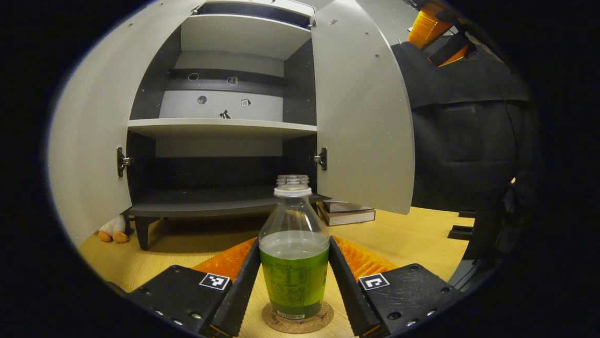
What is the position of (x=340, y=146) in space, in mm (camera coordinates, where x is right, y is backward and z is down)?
(91, -369, -57)

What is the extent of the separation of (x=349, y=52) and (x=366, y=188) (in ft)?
1.196

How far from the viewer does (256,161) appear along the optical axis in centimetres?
63.4

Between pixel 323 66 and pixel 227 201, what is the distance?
18.99 inches

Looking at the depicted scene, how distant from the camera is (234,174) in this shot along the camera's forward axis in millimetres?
594

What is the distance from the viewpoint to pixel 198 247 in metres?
0.332

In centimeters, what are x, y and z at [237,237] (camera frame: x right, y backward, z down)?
(-17.9, -42.0, 22.1)

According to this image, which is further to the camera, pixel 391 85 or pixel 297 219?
pixel 391 85

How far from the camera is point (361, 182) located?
323 mm

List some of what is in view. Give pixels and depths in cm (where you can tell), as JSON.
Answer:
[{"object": "round cork coaster", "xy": [298, 327]}, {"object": "pale wooden table", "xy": [410, 231], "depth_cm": 39.9}, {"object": "small plush toy", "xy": [112, 231]}, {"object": "bottle", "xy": [294, 252], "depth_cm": 10.5}, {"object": "grey cabinet", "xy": [221, 126], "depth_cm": 32.6}]

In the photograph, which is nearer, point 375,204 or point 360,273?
point 360,273

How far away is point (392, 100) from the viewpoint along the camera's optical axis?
24.0 centimetres

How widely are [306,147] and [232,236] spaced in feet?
1.210

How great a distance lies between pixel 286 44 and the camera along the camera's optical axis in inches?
19.54

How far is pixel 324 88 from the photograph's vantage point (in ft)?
1.303

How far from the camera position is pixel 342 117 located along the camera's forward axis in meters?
0.353

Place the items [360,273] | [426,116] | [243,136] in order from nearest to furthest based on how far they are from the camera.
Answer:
[360,273]
[243,136]
[426,116]

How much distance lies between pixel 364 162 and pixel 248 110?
0.501m
